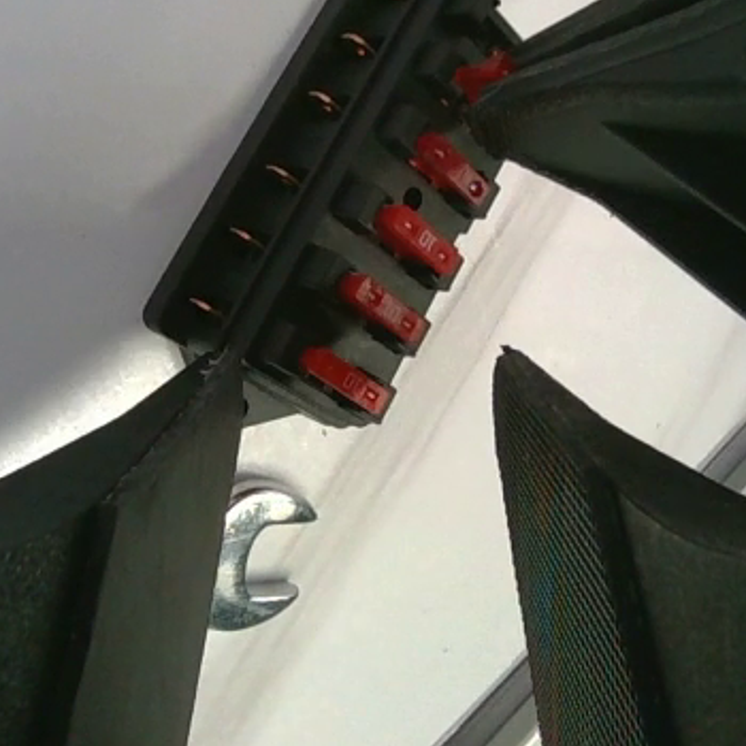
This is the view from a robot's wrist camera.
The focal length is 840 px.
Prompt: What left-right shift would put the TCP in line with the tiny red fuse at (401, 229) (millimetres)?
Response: 12 millimeters right

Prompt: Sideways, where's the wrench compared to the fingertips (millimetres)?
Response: 17 millimeters left

